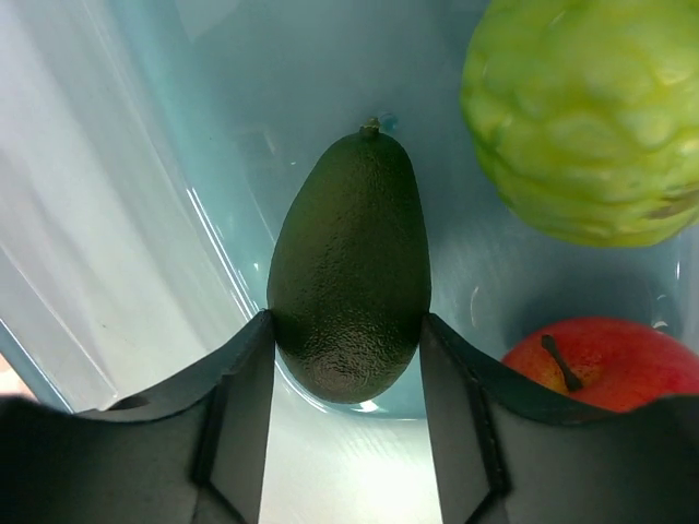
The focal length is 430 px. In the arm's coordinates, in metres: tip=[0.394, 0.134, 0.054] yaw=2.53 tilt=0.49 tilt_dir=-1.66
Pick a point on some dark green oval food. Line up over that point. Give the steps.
Dark green oval food: pixel (351, 286)
Where the gripper would land: (348, 322)
Gap right in the image: about 0.004 m
Gap up in the image: about 0.022 m
Image right, in the arm's axes = (cos(yaw), sin(yaw)) = (cos(2.53), sin(2.53)) = (-0.819, 0.574)
Image up, in the arm's axes = (-sin(yaw), cos(yaw)) = (-0.574, -0.819)
Move = gap right * image right + gap up * image up = 0.004 * (-0.819, 0.574) + 0.022 * (-0.574, -0.819) = (-0.016, -0.016) m
New position = tip + move = (0.394, 0.134) + (-0.016, -0.016) = (0.378, 0.118) m
Distance to move = sqrt((-0.016)^2 + (-0.016)^2) = 0.023 m
Already lined up (within 0.02 m)? 0.023 >= 0.02, so no
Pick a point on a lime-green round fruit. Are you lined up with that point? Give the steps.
Lime-green round fruit: pixel (581, 87)
Where the gripper would land: (348, 322)
Gap right in the image: about 0.053 m
Gap up in the image: about 0.078 m
Image right, in the arm's axes = (cos(yaw), sin(yaw)) = (cos(2.53), sin(2.53)) = (-0.819, 0.574)
Image up, in the arm's axes = (-sin(yaw), cos(yaw)) = (-0.574, -0.819)
Move = gap right * image right + gap up * image up = 0.053 * (-0.819, 0.574) + 0.078 * (-0.574, -0.819) = (-0.088, -0.033) m
New position = tip + move = (0.394, 0.134) + (-0.088, -0.033) = (0.306, 0.101) m
Distance to move = sqrt((-0.088)^2 + (-0.033)^2) = 0.094 m
Lined up (within 0.02 m)? 0.094 >= 0.02, so no
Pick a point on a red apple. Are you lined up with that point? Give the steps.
Red apple: pixel (619, 365)
Where the gripper would land: (348, 322)
Gap right in the image: about 0.086 m
Gap up in the image: about -0.003 m
Image right, in the arm's axes = (cos(yaw), sin(yaw)) = (cos(2.53), sin(2.53)) = (-0.819, 0.574)
Image up, in the arm's axes = (-sin(yaw), cos(yaw)) = (-0.574, -0.819)
Move = gap right * image right + gap up * image up = 0.086 * (-0.819, 0.574) + (-0.003) * (-0.574, -0.819) = (-0.069, 0.052) m
New position = tip + move = (0.394, 0.134) + (-0.069, 0.052) = (0.325, 0.186) m
Distance to move = sqrt((-0.069)^2 + 0.052^2) = 0.086 m
Lined up (within 0.02 m)? 0.086 >= 0.02, so no
